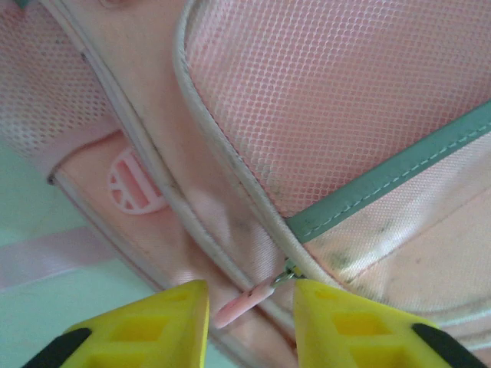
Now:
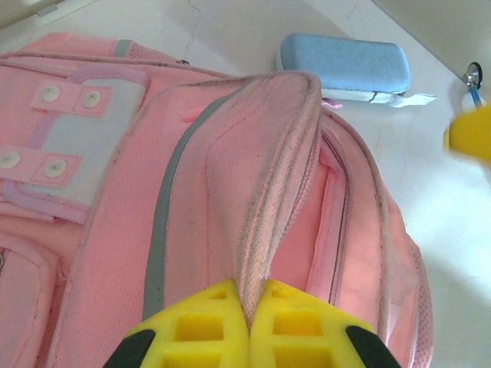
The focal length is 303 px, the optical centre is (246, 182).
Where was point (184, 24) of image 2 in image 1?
out of view
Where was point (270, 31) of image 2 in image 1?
out of view
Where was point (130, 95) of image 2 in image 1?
out of view
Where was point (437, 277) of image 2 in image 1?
out of view
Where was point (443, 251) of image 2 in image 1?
out of view
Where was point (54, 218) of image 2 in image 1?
out of view
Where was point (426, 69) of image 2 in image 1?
out of view
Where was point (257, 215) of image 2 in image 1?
moved
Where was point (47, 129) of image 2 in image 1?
out of view
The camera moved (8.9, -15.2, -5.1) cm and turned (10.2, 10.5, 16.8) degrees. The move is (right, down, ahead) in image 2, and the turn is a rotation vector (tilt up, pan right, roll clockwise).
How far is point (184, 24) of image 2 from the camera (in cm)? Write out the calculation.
In image 1: out of view, so can't triangulate
Depth ≈ 39.0 cm
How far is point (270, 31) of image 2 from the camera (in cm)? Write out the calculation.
In image 1: out of view, so can't triangulate
Depth ≈ 41.2 cm
